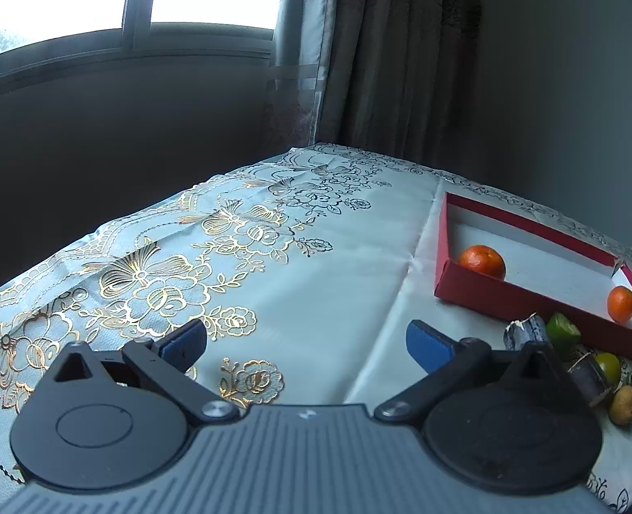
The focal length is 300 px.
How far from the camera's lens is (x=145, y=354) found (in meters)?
0.082

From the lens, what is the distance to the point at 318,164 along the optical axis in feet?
1.700

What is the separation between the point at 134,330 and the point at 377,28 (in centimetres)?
78.9

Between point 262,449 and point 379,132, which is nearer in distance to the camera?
point 262,449

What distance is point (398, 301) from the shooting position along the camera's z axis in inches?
8.86

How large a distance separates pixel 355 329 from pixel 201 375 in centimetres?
10.1

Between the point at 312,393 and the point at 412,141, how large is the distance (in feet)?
3.142

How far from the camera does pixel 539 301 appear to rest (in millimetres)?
186

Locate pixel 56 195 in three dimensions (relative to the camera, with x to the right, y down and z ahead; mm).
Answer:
(-612, -140, 510)

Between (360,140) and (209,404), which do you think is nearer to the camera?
(209,404)

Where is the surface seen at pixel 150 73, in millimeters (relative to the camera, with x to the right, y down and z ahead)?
(-387, -430, 538)

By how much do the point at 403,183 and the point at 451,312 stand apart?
306 millimetres

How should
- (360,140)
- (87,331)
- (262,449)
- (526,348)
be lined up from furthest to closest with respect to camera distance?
(360,140)
(87,331)
(526,348)
(262,449)

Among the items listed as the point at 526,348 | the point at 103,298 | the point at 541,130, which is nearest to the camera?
the point at 526,348

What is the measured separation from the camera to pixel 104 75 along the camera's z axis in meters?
0.470

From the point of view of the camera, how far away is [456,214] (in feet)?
1.172

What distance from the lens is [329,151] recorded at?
0.620 metres

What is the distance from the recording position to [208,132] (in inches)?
27.59

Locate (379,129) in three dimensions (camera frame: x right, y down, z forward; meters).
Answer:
(0.182, -0.360, 0.799)

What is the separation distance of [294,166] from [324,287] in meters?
0.316

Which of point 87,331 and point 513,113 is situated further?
point 513,113

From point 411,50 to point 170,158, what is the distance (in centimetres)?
75.1

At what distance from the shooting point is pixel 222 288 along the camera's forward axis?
21.0 centimetres
